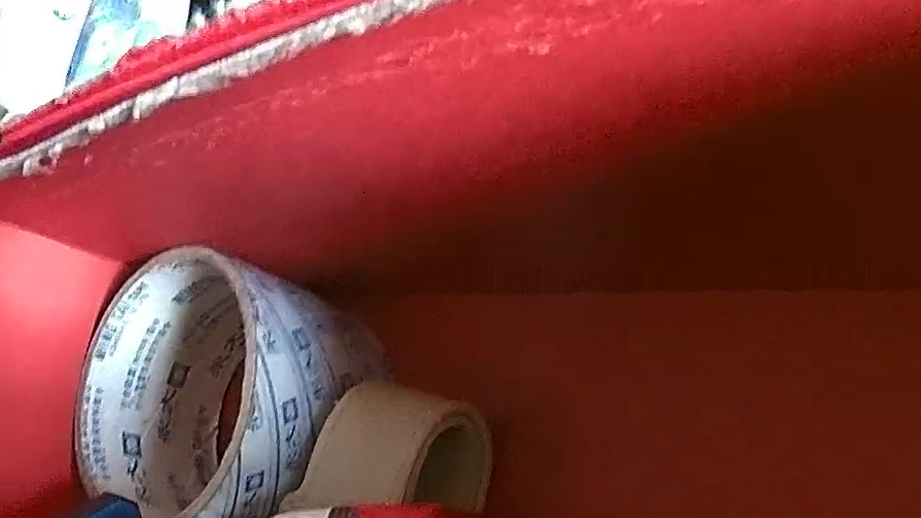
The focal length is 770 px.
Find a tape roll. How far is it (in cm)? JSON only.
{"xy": [390, 445], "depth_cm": 18.0}
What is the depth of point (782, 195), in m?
0.12
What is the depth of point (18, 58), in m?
0.44
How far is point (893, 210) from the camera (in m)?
0.11
